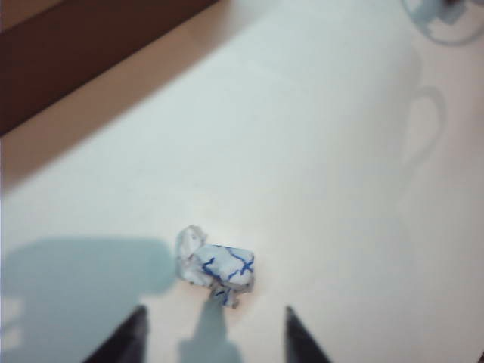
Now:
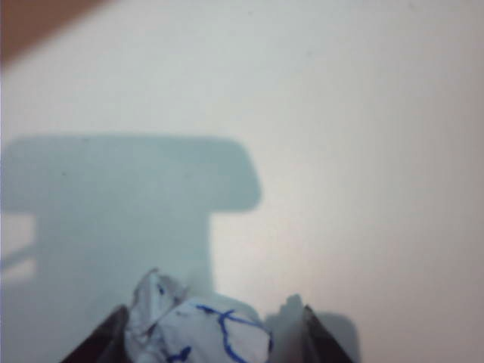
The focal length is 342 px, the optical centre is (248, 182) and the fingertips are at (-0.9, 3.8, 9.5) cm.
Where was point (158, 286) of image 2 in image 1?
[192, 235]
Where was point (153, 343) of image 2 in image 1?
[192, 264]
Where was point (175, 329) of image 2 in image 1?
[204, 253]
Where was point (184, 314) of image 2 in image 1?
[207, 248]
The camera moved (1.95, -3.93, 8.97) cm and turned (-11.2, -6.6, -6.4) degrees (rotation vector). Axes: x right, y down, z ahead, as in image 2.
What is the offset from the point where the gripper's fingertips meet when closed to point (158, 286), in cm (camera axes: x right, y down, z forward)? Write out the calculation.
Match in image 1: (192, 235)
Lens distortion: small
With the camera's turn undone = (192, 235) rotated by (11.2, 6.6, 6.4) degrees = (231, 163)
Disparity in y = 163 − 286 = -123 px
Pixels from centre = 163 − 182 = -19 px
Depth = (focal length × move down − pixels from centre × move ahead) / disparity = (342 × (-3.93) − (-19) × 8.97) / (-123) = (-1344.06 − (-170.43)) / (-123) = -1173.63 / (-123) = 9.5 cm
Right of the camera = (x − centre x) × depth / focal length = (158 − 248) × 9.5 / 342 = -2.5 cm
Down from the camera = (y − centre y) × depth / focal length = (286 − 182) × 9.5 / 342 = 2.9 cm
Offset = (right, down, depth) − fingertips = (-2.5, 2.9, 9.5) − (-0.9, 3.8, 9.5) = (-1.6, -0.9, 0.0) cm
Is that point where the fingertips would close? yes
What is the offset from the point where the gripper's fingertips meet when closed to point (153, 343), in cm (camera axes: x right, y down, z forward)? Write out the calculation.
Match in image 1: (192, 264)
Lens distortion: small
With the camera's turn undone = (192, 264) rotated by (11.2, 6.6, 6.4) degrees = (228, 191)
Disparity in y = 191 − 343 = -152 px
Pixels from centre = 191 − 182 = 9 px
Depth = (focal length × move down − pixels from centre × move ahead) / disparity = (342 × (-3.93) − 9 × 8.97) / (-152) = (-1344.06 − 80.73) / (-152) = -1424.79 / (-152) = 9.4 cm
Right of the camera = (x − centre x) × depth / focal length = (153 − 248) × 9.4 / 342 = -2.6 cm
Down from the camera = (y − centre y) × depth / focal length = (343 − 182) × 9.4 / 342 = 4.4 cm
Offset = (right, down, depth) − fingertips = (-2.6, 4.4, 9.4) − (-0.9, 3.8, 9.5) = (-1.7, 0.6, -0.1) cm
Is that point where the fingertips would close? yes
